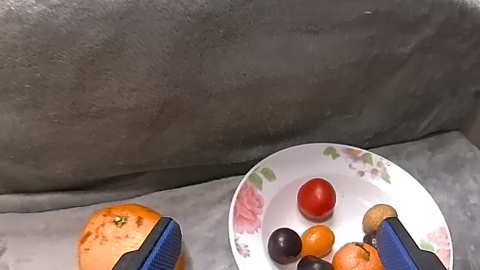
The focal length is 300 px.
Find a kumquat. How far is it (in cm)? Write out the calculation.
Location: (316, 240)
Edge pixels: (301, 239), (334, 242)
Apparent size = √((334 − 301)² + (242 − 239)²) = 33 px
Actual size ≈ 2.4 cm
Depth = focal length × actual size / apparent size = 300 × 2.4 / 33 = 21.8 cm
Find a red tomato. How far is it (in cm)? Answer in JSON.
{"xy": [316, 199], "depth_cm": 23.5}
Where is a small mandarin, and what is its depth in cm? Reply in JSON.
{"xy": [355, 267], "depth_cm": 18.7}
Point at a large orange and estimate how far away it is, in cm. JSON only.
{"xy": [121, 241], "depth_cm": 15.1}
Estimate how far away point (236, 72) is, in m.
0.20
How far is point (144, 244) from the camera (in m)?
0.09
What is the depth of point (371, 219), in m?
0.23
